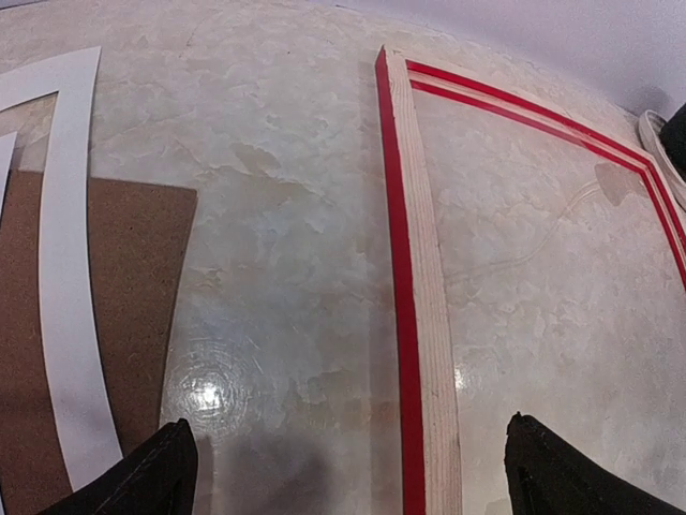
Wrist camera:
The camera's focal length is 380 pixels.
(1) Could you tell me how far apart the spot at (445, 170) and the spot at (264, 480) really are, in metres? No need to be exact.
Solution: ~0.19m
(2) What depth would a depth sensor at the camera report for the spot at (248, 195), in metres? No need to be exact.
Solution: ~0.18m
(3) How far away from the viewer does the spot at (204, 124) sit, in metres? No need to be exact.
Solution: ~0.19m
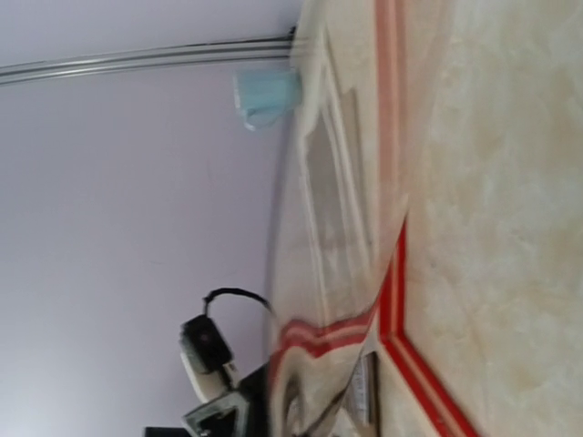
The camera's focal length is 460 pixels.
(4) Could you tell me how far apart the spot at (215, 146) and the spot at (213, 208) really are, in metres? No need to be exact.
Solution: ~0.12m
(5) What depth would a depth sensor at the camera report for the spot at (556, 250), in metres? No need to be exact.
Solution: ~0.18m
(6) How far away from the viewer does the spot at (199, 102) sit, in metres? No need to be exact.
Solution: ~0.90m
